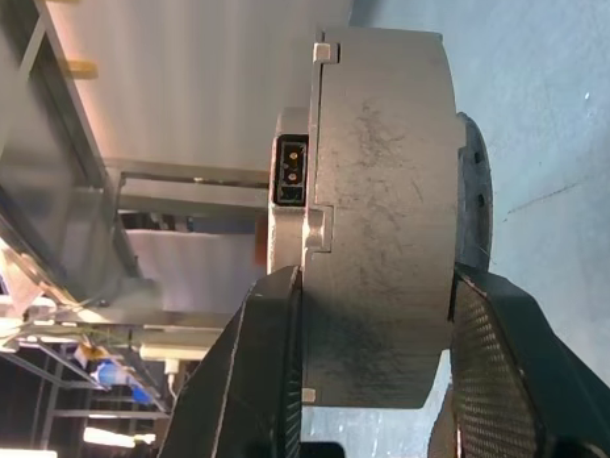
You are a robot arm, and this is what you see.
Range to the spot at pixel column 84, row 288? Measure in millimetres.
around 923 mm
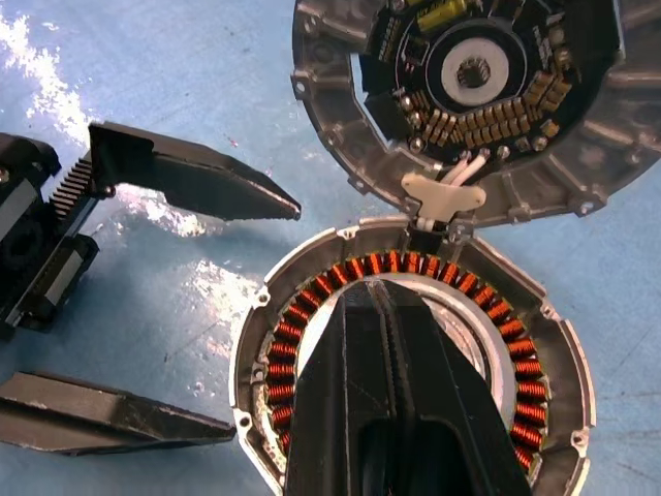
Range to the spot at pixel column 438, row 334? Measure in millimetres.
around 74 mm
